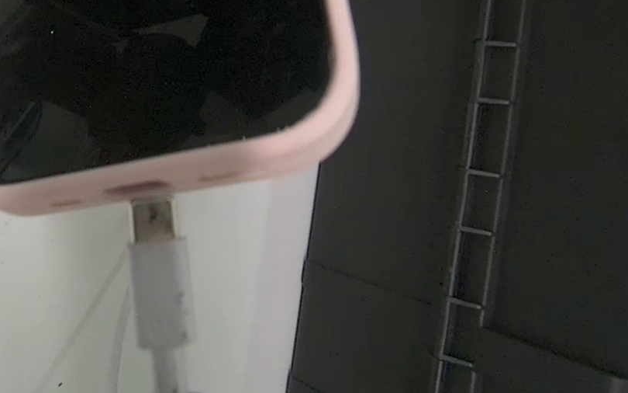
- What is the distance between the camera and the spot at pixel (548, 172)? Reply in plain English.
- The camera sees the spot at pixel (548, 172) at a depth of 279 millimeters.
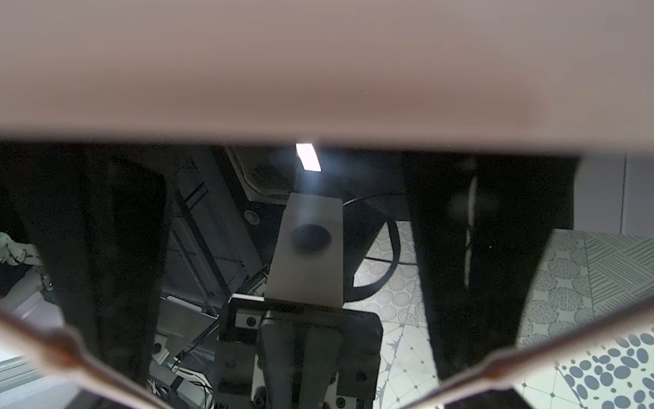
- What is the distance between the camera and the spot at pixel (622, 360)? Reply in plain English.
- The camera sees the spot at pixel (622, 360) at a depth of 674 millimeters.
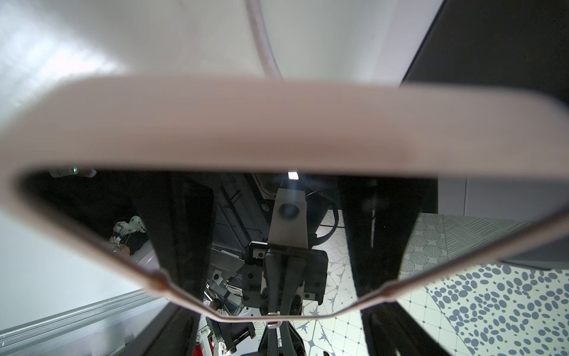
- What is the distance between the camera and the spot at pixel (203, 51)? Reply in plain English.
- The camera sees the spot at pixel (203, 51) at a depth of 79 millimeters.
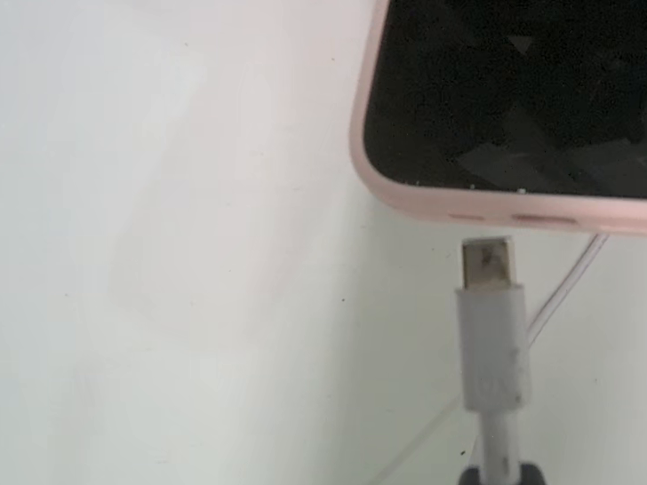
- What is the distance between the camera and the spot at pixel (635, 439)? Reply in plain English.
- The camera sees the spot at pixel (635, 439) at a depth of 282 millimeters.
